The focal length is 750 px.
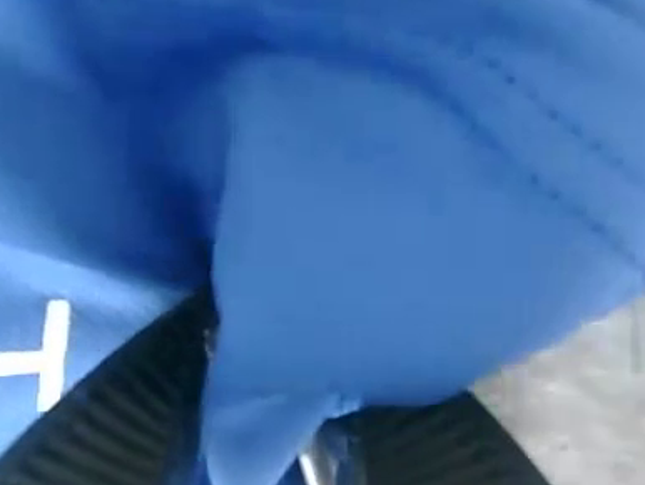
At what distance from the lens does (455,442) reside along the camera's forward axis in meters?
0.098

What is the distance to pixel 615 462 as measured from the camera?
167mm

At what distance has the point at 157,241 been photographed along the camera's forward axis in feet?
0.409

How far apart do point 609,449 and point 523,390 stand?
30mm

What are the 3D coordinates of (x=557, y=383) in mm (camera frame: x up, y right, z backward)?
(-27, 46, -149)

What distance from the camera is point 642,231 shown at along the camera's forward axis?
115 mm

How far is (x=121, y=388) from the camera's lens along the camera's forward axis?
104 mm

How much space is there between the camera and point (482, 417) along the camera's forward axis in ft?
0.335

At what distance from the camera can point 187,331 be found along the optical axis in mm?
119

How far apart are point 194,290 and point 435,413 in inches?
1.85

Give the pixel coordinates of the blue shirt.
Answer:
(331, 124)

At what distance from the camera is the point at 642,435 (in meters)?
0.162

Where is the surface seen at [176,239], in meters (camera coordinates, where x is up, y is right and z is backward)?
(0.000, -0.024, -0.125)
